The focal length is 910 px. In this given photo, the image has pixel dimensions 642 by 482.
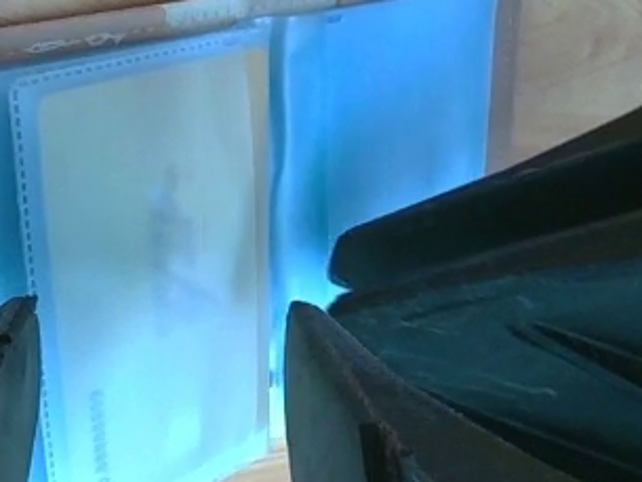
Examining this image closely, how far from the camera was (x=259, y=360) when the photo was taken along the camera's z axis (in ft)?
0.65

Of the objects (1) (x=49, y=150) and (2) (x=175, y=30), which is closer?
(1) (x=49, y=150)

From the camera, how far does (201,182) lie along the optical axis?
6.88 inches

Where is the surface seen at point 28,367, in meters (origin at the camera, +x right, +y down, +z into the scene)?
(-0.042, 0.018, 0.126)

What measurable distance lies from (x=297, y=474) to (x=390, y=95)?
0.10 meters

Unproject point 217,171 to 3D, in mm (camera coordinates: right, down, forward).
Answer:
(-20, -14, 177)

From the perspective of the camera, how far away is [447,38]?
217 millimetres

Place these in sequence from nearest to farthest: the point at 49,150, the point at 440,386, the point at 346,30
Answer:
1. the point at 49,150
2. the point at 440,386
3. the point at 346,30

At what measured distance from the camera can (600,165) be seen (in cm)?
17.9

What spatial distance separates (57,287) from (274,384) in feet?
0.21

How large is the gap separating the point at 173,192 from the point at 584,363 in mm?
77

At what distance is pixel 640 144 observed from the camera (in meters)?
0.18

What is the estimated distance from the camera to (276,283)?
0.20 meters

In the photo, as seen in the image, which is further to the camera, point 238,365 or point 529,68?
point 529,68

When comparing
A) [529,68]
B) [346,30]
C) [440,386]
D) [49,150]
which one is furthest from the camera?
[529,68]

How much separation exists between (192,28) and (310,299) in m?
0.07

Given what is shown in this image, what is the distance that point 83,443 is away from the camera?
170 mm

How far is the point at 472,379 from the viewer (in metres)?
0.17

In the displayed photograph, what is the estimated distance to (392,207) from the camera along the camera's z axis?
21.8 cm

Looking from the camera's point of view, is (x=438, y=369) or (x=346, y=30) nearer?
(x=438, y=369)

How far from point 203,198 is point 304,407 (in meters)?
0.06

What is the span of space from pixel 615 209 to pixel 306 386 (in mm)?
84

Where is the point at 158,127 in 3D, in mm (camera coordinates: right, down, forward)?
(-30, -21, 165)
